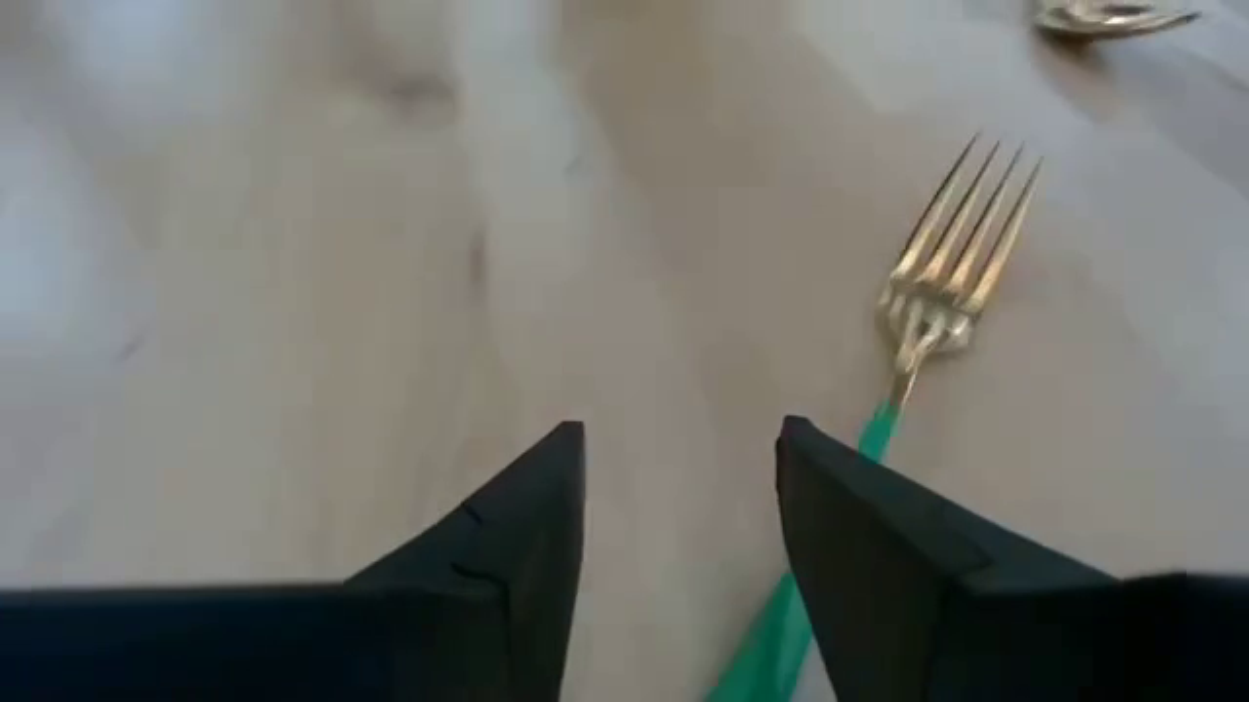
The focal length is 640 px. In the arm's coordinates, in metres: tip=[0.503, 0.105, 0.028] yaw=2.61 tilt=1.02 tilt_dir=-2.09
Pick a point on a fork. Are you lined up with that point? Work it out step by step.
Fork: at (951, 273)
Where the gripper would land if lowered vertically: (675, 531)
Offset right in the picture ~ 0.081 m
Offset up in the picture ~ 0.075 m
Picture right, in the arm's axes = (cos(yaw), sin(yaw)) = (cos(2.61), sin(2.61)) = (-0.862, 0.507)
Picture up, in the arm's axes = (-sin(yaw), cos(yaw)) = (-0.507, -0.862)
Move = offset right * picture right + offset up * picture up = 0.081 * (-0.862, 0.507) + 0.075 * (-0.507, -0.862) = (-0.108, -0.024) m
Target = tip + move = (0.503, 0.105) + (-0.108, -0.024) = (0.395, 0.081) m
Distance to move = sqrt((-0.108)**2 + (-0.024)**2) = 0.111 m
Lined up (within 0.02 m)? 0.111 >= 0.02, so no
